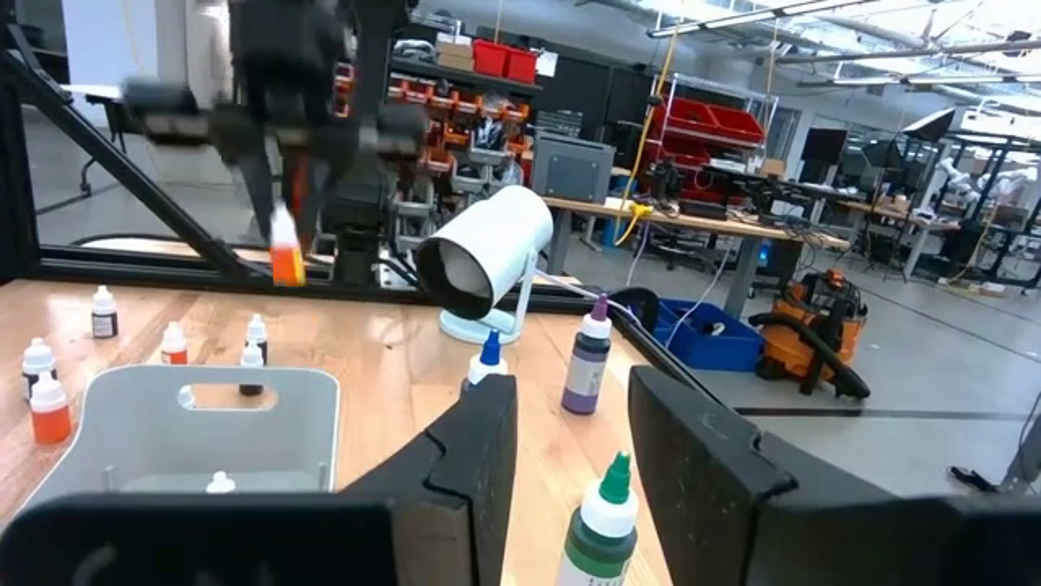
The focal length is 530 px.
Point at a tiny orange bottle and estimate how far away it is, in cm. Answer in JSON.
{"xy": [49, 404], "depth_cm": 34.9}
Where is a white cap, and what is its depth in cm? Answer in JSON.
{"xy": [251, 352], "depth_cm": 44.3}
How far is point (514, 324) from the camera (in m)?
0.63
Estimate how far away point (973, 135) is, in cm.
447.8
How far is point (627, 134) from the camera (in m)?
3.62
